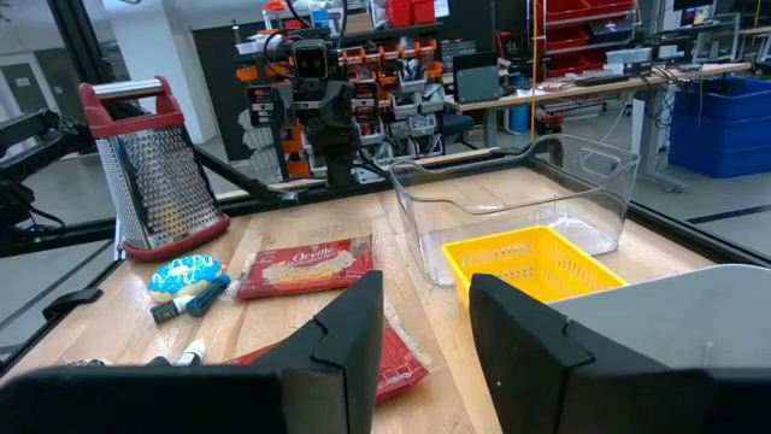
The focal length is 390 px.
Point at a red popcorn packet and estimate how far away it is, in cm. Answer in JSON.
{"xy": [319, 267], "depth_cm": 47.9}
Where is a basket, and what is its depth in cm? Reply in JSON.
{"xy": [528, 257], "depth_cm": 38.9}
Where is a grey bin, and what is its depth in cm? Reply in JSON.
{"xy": [689, 318], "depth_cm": 24.7}
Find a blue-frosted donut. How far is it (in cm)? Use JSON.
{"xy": [183, 277], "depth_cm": 46.5}
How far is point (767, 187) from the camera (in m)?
2.419
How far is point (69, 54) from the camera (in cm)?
60.2
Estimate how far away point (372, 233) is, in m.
0.586
